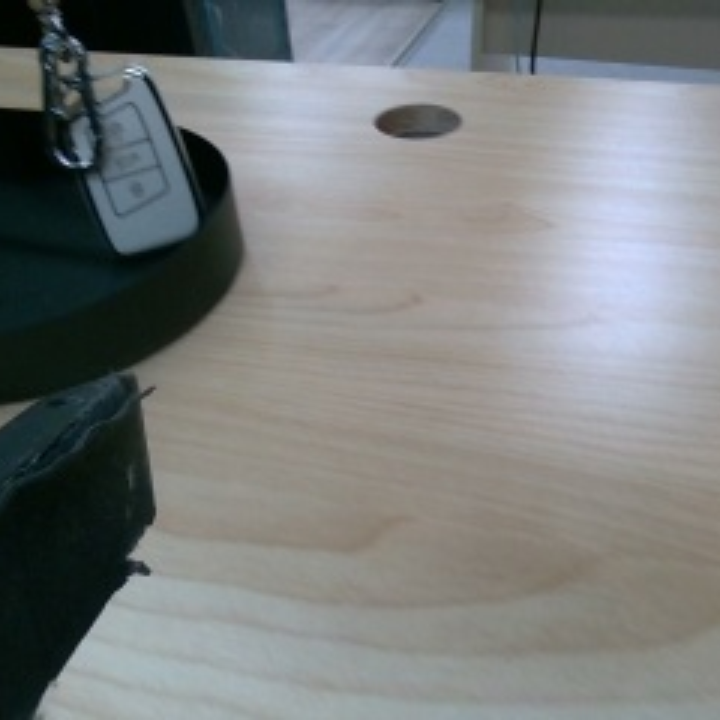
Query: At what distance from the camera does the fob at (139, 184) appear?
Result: approx. 0.247 metres
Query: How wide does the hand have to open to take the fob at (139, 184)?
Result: approx. 0.039 metres
